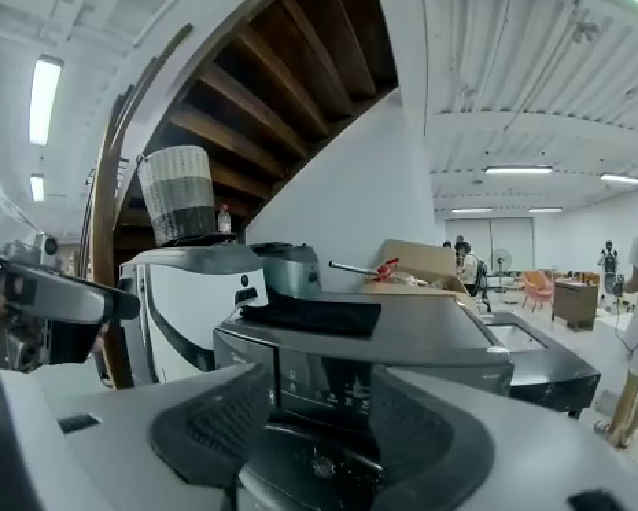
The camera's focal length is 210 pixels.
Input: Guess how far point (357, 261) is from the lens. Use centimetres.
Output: approx. 177.0 centimetres
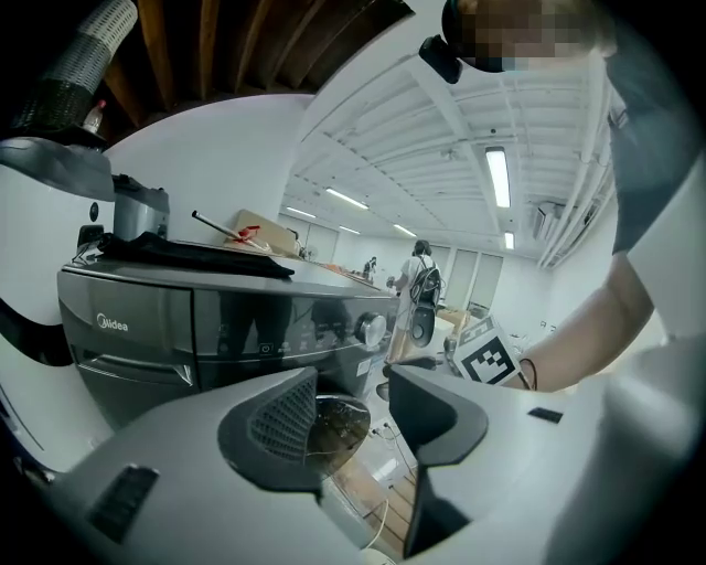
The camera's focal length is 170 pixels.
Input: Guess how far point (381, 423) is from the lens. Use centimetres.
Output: approx. 112.1 centimetres
